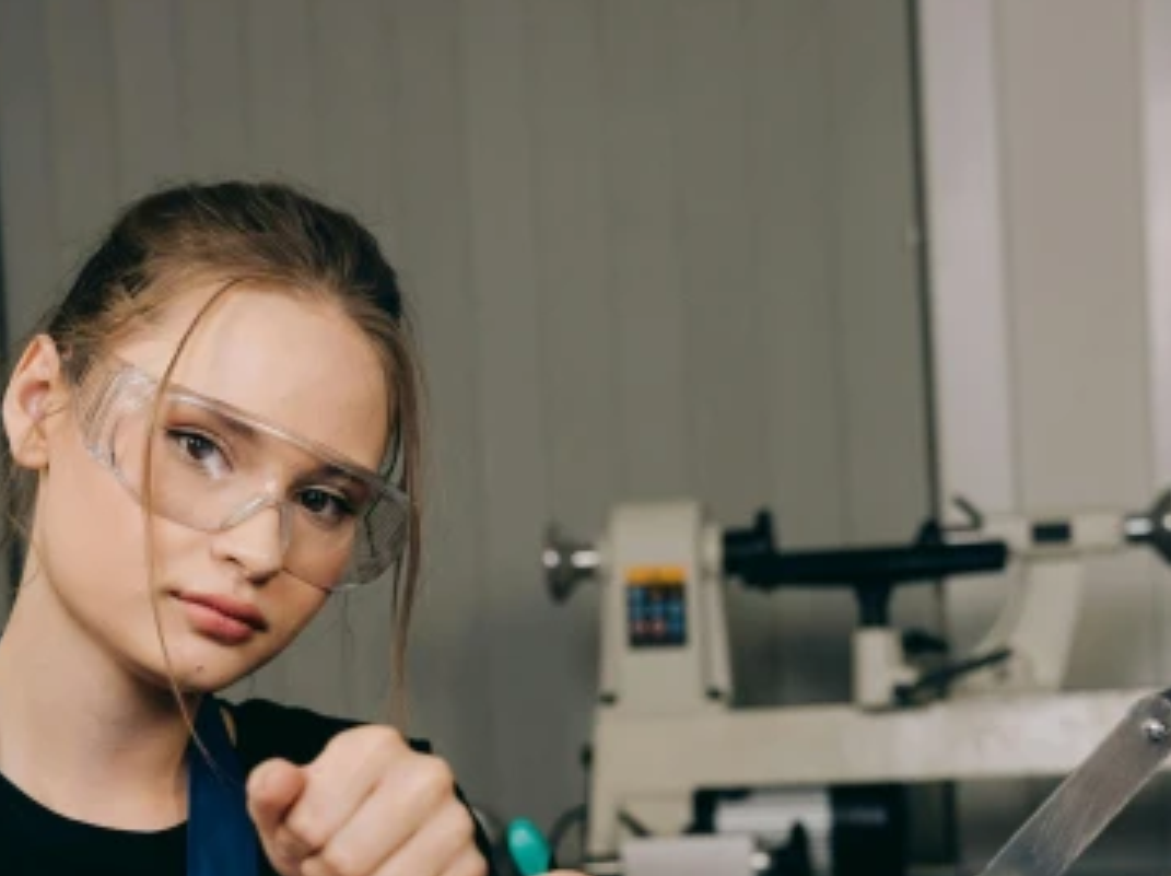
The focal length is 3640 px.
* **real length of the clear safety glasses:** 0.15 m
